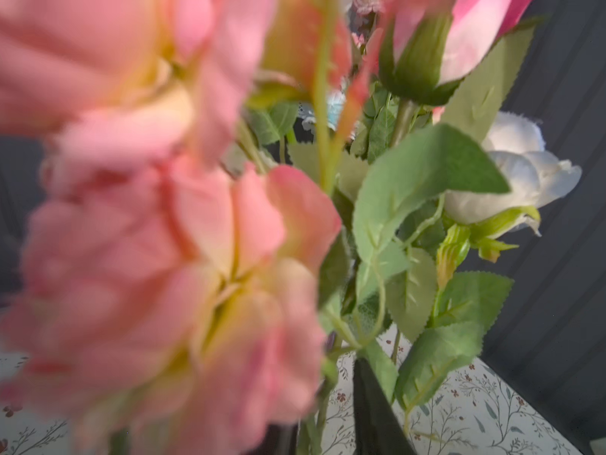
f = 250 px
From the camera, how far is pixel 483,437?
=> ~0.398 metres
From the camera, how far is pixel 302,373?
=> ~0.055 metres
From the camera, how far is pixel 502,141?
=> ~0.111 metres
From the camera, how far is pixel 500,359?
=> ~0.552 metres
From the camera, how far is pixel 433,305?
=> ~0.119 metres
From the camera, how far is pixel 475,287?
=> ~0.125 metres
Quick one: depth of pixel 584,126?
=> ~0.404 metres
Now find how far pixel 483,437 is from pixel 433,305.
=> ~0.470 metres
